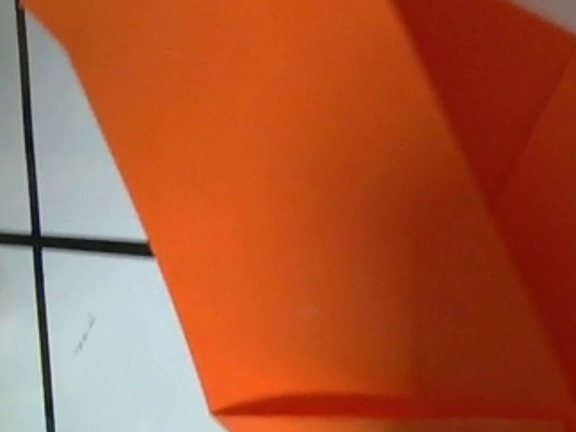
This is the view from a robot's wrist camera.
Prompt: Depth estimate for the point at <292, 395>, please. (Unit: mm) Just the number.
Response: 132

Prompt: How far away from the viewer does the paper located at <317, 168> sit (mm)? Just the number.
Response: 119

Prompt: Looking at this photo, would you say the point at <472, 354> is nearer to the camera than the point at <25, 351>? True or false?
Response: True

Prompt: I'm trying to tell which is farther from the camera, the point at <196, 256> or the point at <48, 367>.
Response: point at <48, 367>

